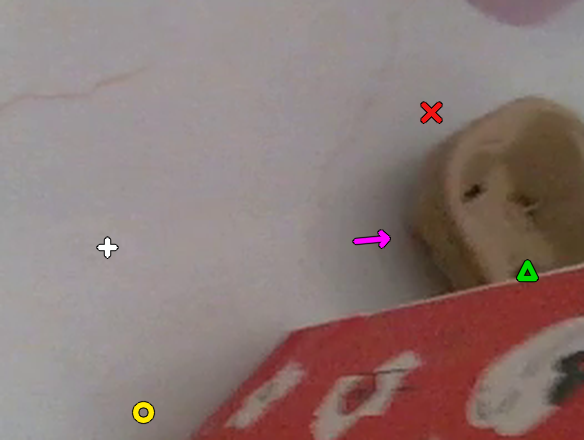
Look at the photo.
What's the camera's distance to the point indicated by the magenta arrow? About 443 millimetres
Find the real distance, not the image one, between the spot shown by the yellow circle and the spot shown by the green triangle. About 207 millimetres
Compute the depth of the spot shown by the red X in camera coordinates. About 477 millimetres
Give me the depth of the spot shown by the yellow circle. About 364 millimetres
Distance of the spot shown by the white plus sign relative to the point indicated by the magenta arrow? About 144 millimetres
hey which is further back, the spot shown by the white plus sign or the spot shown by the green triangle The spot shown by the green triangle
